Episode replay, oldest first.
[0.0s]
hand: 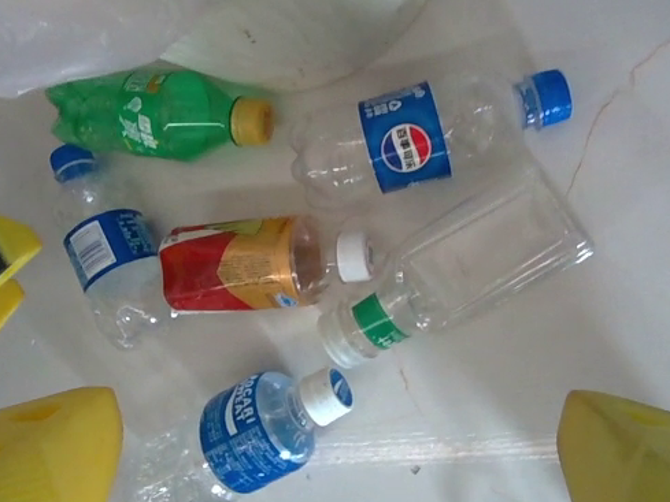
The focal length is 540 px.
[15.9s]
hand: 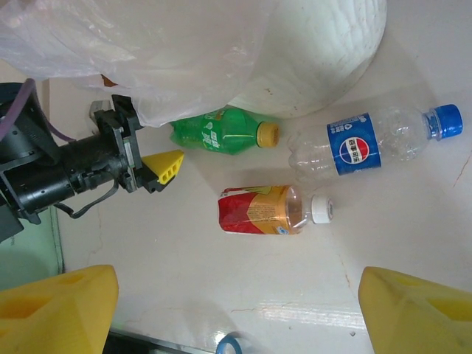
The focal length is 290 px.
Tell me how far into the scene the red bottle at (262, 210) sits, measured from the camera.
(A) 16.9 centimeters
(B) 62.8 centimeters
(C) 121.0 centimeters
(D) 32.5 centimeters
D
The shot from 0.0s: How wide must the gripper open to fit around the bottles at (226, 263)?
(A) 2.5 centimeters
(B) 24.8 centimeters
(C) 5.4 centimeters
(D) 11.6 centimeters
C
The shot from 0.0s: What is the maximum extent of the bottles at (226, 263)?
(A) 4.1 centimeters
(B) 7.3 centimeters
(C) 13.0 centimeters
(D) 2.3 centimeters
C
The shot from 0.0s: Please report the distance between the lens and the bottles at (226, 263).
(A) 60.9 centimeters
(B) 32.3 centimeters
B
